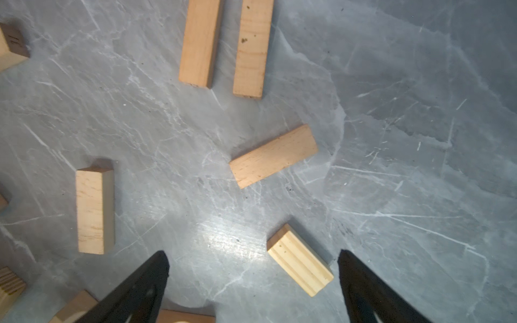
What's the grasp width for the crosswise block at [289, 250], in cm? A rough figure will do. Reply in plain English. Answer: The breadth of the crosswise block at [289, 250] is about 3cm.
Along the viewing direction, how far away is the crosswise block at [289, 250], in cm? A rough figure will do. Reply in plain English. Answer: From the lens, the crosswise block at [289, 250] is about 16cm away.
